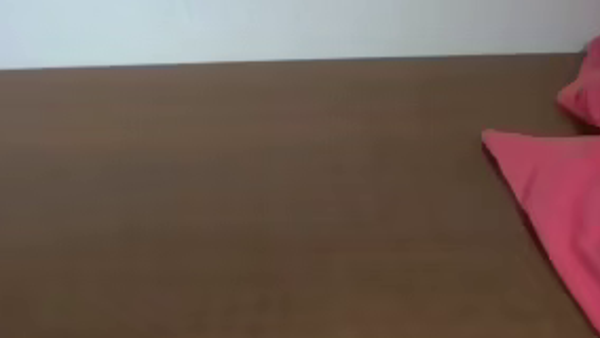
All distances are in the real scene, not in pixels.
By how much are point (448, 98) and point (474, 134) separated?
60 millimetres

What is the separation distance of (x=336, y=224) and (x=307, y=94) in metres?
0.183

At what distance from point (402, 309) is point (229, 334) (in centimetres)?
8.8

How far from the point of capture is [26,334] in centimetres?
34.4

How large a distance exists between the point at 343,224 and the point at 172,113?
0.645 ft

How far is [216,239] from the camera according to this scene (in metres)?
0.407

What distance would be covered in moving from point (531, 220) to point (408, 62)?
0.255m

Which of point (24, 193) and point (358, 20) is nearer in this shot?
point (24, 193)

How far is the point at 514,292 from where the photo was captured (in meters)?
0.363

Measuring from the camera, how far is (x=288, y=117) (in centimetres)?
53.4

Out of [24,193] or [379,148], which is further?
[379,148]

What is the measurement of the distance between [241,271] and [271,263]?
0.017 meters

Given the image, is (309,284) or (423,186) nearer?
(309,284)

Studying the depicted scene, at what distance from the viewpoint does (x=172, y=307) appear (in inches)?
14.13

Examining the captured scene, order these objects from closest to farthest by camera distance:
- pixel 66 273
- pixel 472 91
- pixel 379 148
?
1. pixel 66 273
2. pixel 379 148
3. pixel 472 91

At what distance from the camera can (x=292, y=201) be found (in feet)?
1.436

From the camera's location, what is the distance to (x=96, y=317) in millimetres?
353

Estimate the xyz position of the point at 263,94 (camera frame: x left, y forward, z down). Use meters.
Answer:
(0.030, 0.573, -0.063)

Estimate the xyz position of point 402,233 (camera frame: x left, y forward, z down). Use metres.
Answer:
(-0.061, 0.408, 0.038)

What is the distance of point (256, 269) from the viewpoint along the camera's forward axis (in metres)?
0.382

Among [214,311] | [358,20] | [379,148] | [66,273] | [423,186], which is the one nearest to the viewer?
[214,311]

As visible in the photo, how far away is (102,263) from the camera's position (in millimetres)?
390

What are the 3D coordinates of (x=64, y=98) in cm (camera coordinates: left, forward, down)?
(19.6, 57.1, -5.9)
